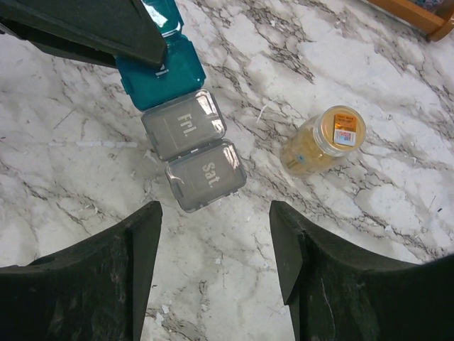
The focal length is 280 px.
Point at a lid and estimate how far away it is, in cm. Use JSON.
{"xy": [208, 174], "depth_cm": 14.3}
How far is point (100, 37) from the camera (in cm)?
12.4
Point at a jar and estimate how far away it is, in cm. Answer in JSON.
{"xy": [330, 135], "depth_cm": 22.0}
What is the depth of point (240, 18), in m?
0.340
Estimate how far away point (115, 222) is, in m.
0.280
